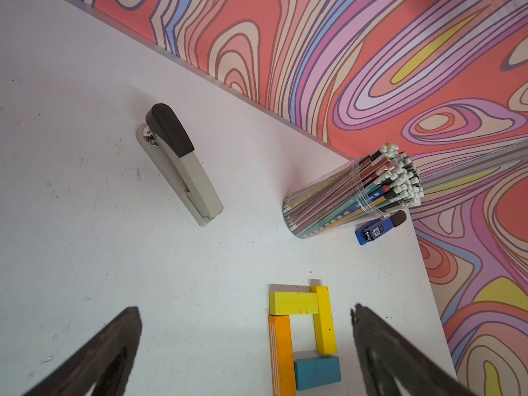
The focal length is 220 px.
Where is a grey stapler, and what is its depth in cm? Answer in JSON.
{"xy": [161, 135], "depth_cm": 26.0}
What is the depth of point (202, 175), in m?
0.276
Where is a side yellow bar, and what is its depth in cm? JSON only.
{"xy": [323, 322], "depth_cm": 34.6}
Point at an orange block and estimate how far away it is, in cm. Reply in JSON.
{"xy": [284, 381], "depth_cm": 28.1}
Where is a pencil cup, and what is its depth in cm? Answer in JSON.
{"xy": [332, 204], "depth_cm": 31.9}
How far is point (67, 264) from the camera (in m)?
0.211
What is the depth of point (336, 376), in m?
0.324
